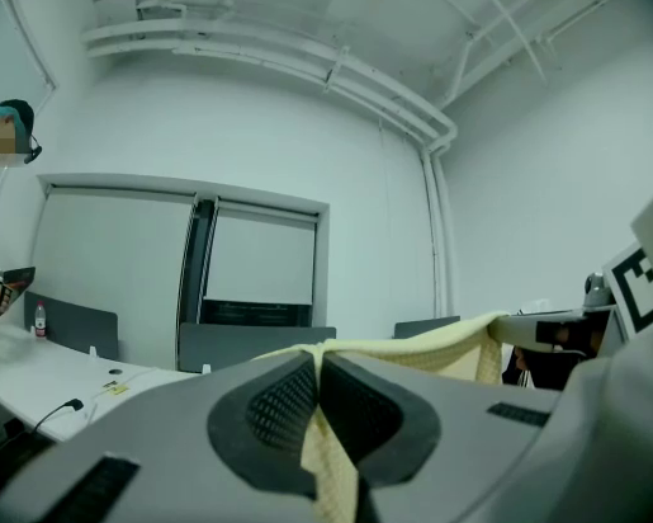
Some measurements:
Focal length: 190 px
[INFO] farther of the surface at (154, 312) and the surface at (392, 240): surface at (392, 240)
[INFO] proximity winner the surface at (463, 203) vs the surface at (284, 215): surface at (284, 215)
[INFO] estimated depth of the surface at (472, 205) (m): 1.53
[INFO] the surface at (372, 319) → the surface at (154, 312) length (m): 1.31
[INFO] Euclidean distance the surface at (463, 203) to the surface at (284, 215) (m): 1.67
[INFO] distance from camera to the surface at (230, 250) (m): 1.09
